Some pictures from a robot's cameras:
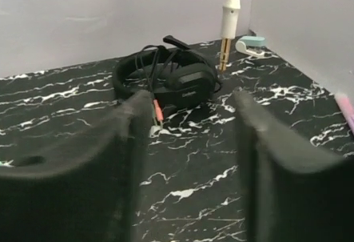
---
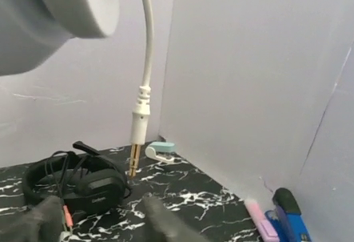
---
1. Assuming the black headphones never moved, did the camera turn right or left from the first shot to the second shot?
right
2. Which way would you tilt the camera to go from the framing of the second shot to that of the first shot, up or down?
down
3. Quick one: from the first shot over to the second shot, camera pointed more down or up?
up
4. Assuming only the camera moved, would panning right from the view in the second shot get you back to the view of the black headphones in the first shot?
no
